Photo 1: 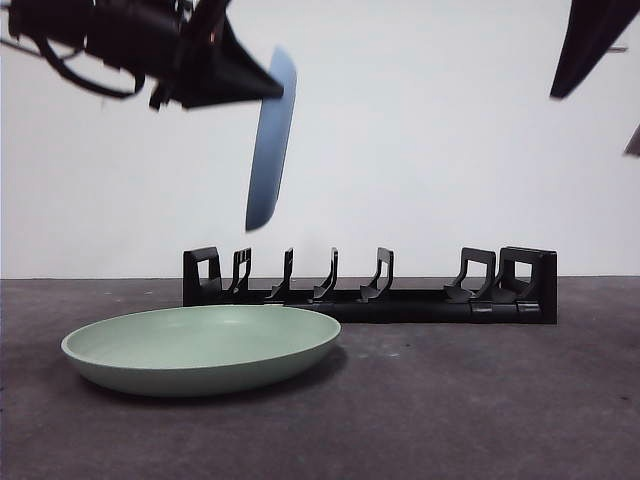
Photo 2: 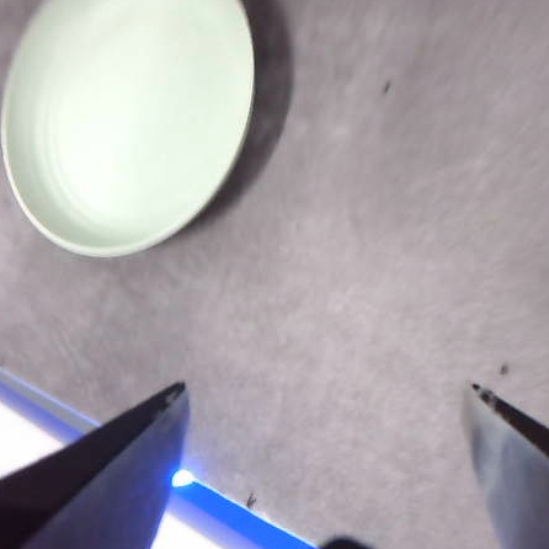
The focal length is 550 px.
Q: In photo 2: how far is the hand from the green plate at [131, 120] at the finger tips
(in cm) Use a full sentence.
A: Measured at the fingertips, my distance to the green plate at [131, 120] is 30.6 cm.
